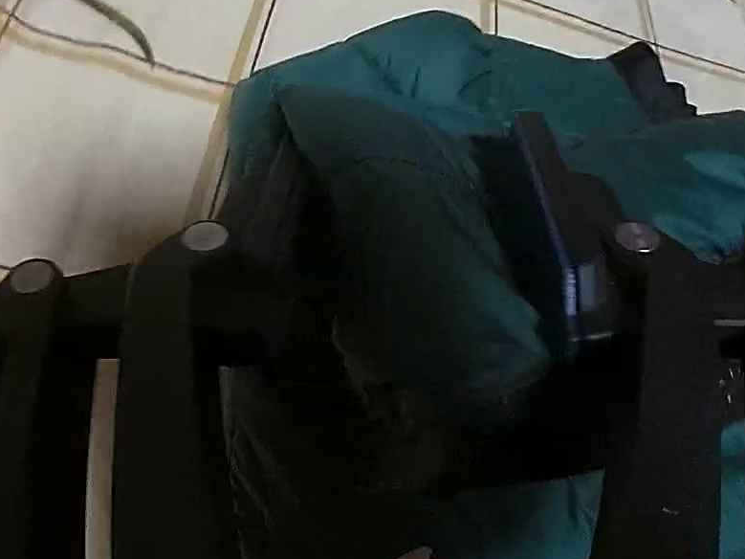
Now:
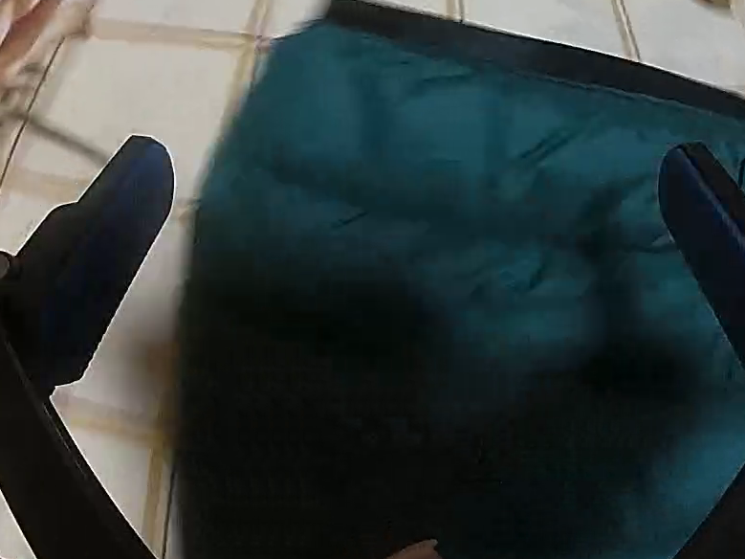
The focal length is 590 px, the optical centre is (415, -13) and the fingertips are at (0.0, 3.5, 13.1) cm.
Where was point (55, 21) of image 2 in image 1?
out of view
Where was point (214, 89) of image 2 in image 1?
out of view
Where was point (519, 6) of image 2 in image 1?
out of view
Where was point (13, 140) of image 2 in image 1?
out of view
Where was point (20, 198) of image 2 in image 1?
[24, 52]
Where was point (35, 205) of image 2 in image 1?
[39, 61]
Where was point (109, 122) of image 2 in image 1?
out of view
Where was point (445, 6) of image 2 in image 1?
out of view
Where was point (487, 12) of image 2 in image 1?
out of view
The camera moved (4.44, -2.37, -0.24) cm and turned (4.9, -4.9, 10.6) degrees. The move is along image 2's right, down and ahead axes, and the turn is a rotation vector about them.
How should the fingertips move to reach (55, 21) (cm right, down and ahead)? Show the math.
Match in image 1: out of view, so can't triangulate
Depth by eye ≈ 27.9 cm
Right of the camera ≈ -19.7 cm
Down from the camera ≈ 1.8 cm
From the fingertips = (right, down, depth) − fingertips = (-19.7, 1.8, 27.9) − (0.0, 3.5, 13.1) = (-19.7, -1.7, 14.8) cm
Between the fingers? no
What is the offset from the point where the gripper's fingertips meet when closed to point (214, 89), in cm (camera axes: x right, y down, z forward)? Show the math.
Match in image 1: out of view, so can't triangulate
Depth by eye ≈ 27.1 cm
Right of the camera ≈ -9.7 cm
Down from the camera ≈ 4.9 cm
From the fingertips = (right, down, depth) − fingertips = (-9.7, 4.9, 27.1) − (0.0, 3.5, 13.1) = (-9.7, 1.4, 14.0) cm
Between the fingers? no
